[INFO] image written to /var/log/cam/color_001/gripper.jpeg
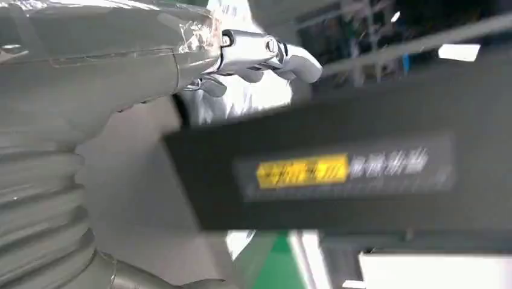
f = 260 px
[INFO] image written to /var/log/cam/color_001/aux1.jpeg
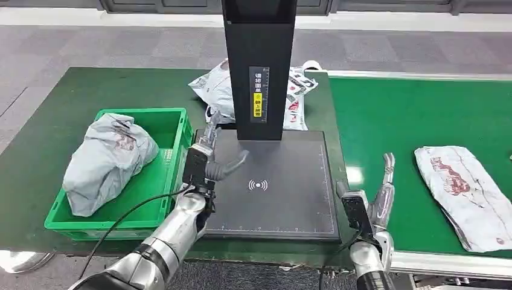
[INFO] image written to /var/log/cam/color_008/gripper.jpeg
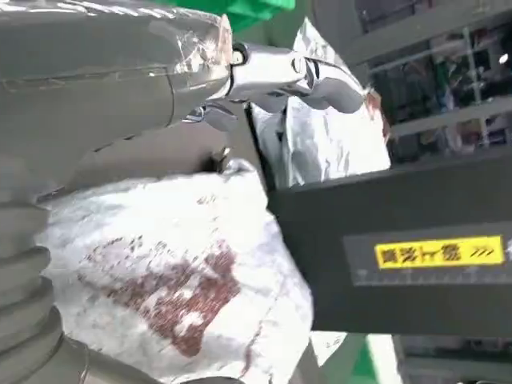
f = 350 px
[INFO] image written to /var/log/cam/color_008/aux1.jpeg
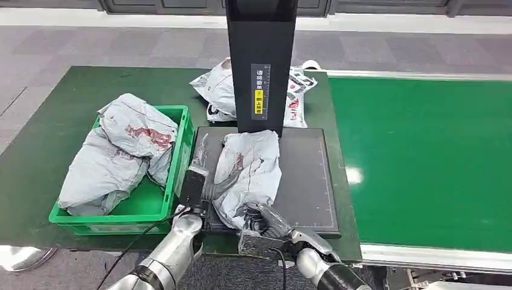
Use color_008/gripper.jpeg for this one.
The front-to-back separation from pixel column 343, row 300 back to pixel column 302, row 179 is 0.09 m.
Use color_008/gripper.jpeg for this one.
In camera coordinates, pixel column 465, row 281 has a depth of 0.28 m.
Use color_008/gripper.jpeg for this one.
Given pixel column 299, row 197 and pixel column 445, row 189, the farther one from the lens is pixel column 299, row 197.
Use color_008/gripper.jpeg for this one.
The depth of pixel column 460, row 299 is 0.29 m.
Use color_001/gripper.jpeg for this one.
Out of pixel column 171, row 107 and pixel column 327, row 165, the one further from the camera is pixel column 171, row 107.
